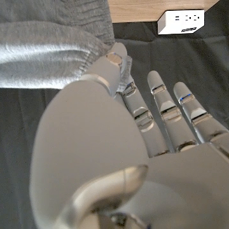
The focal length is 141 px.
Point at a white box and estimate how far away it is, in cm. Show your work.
Pixel: (180, 21)
Endpoints: (157, 22), (204, 21)
Span in pixels = sqrt((204 - 157)**2 + (22 - 21)**2) = 47 px
Real span ~ 15.5 cm
Depth = focal length * real span / span in pixels = 141 * 15.5 / 47 = 46.5 cm
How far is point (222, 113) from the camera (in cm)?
57.8
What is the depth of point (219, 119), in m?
0.579
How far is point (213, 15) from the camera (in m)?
0.526
